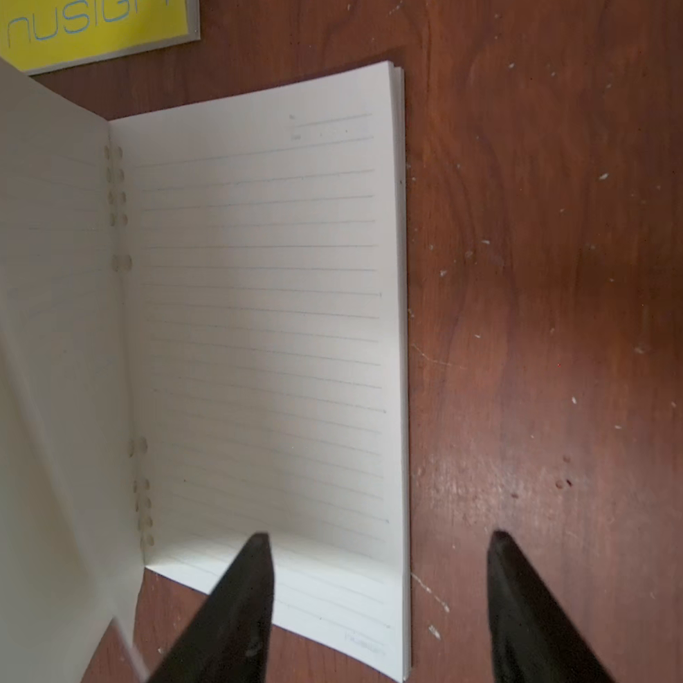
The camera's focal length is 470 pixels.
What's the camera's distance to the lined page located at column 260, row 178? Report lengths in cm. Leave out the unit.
18.0
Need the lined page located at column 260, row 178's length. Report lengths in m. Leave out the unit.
0.209
